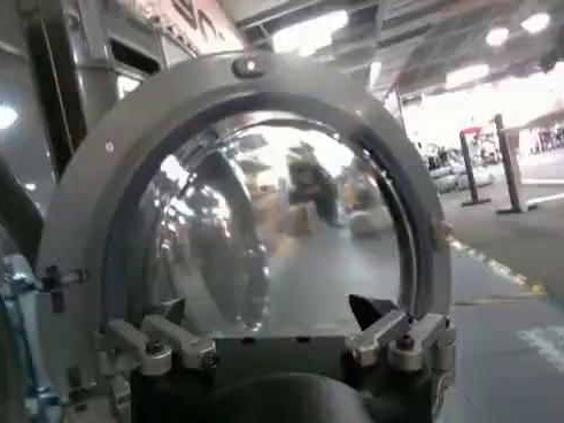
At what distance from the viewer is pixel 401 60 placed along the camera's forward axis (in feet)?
26.24

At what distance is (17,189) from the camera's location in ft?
1.16

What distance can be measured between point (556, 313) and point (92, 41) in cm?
168.7

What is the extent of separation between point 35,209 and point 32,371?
6.18 inches

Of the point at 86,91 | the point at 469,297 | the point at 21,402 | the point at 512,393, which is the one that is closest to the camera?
the point at 21,402

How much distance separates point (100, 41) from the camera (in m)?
0.59

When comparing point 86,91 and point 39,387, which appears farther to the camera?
point 86,91

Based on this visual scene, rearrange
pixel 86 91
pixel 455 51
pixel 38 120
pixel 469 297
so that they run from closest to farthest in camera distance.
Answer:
pixel 38 120 → pixel 86 91 → pixel 469 297 → pixel 455 51

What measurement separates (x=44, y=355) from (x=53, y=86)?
0.38 m

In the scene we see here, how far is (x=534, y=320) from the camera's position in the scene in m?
1.42

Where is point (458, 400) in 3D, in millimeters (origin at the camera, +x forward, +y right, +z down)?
(1039, 471, 506)

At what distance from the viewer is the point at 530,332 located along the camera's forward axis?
4.389ft

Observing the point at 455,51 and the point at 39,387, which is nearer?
the point at 39,387

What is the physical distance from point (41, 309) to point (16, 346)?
0.04 meters

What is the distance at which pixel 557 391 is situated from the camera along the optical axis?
99.6cm

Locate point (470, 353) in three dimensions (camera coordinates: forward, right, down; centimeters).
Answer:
(128.4, 61.7, 46.8)

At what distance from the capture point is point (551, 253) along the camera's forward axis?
220.7cm

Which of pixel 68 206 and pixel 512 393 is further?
pixel 512 393

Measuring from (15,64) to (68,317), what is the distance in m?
0.28

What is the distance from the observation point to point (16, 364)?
0.32m

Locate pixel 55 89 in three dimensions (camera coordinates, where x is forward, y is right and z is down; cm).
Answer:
(52.2, -32.6, -17.6)

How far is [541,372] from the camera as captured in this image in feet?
3.55
